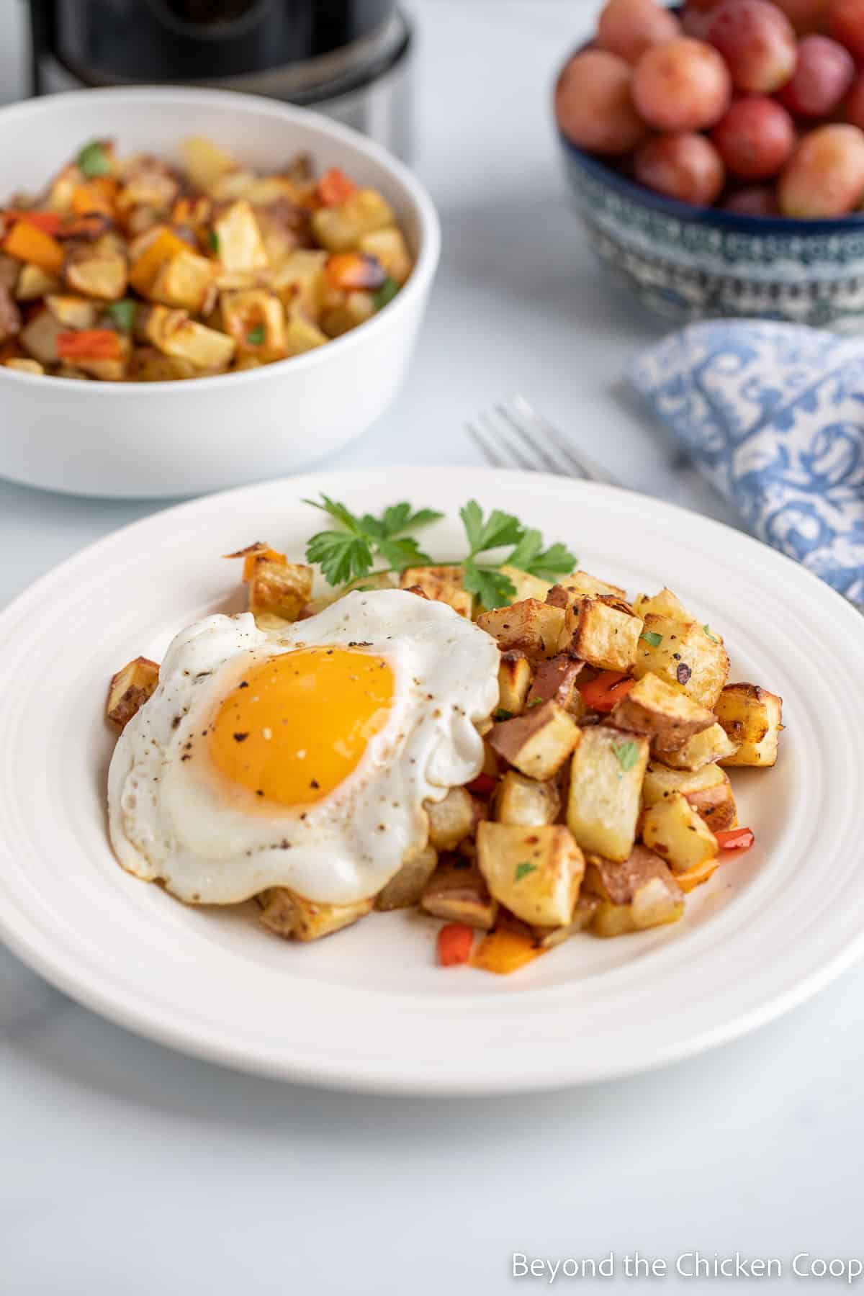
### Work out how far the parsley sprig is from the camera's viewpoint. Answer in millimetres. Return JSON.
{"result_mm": 555}

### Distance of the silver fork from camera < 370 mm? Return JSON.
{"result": false}

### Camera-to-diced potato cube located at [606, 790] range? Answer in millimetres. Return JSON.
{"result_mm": 466}

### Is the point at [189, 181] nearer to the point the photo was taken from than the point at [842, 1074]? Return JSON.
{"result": false}

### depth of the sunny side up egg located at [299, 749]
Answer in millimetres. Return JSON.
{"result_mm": 472}

